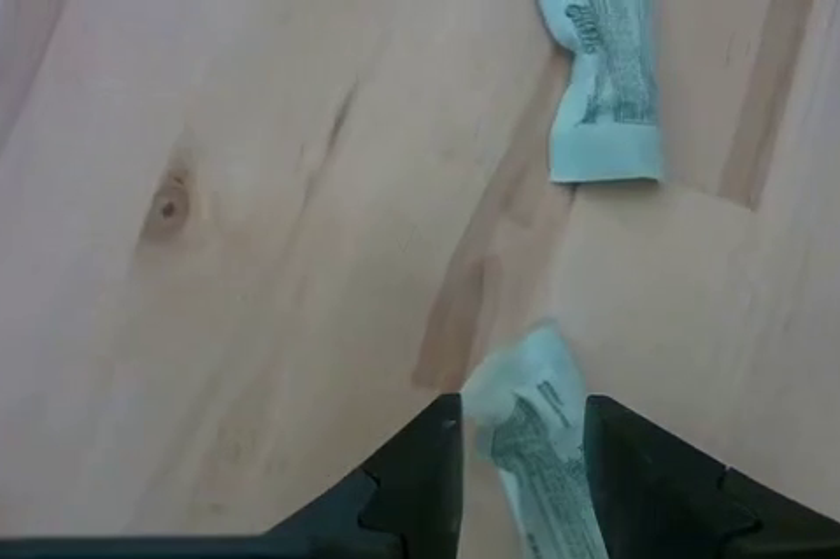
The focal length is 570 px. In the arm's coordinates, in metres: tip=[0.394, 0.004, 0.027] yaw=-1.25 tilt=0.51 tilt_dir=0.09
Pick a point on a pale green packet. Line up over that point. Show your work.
Pale green packet: at (535, 459)
Spot straight below the gripper: (513, 418)
Offset right in the image ≈ 0.005 m
Offset up in the image ≈ -0.009 m
Image right, in the arm's axes = (cos(yaw), sin(yaw)) = (cos(-1.25), sin(-1.25)) = (0.315, -0.949)
Image up, in the arm's axes = (-sin(yaw), cos(yaw)) = (0.949, 0.315)
Move = offset right * image right + offset up * image up = 0.005 * (0.315, -0.949) + (-0.009) * (0.949, 0.315) = (-0.007, -0.008) m
New position = tip + move = (0.394, 0.004) + (-0.007, -0.008) = (0.387, -0.004) m
Distance to move = sqrt((-0.007)^2 + (-0.008)^2) = 0.011 m
Already lined up (within 0.02 m)? 0.011 < 0.02, so yes
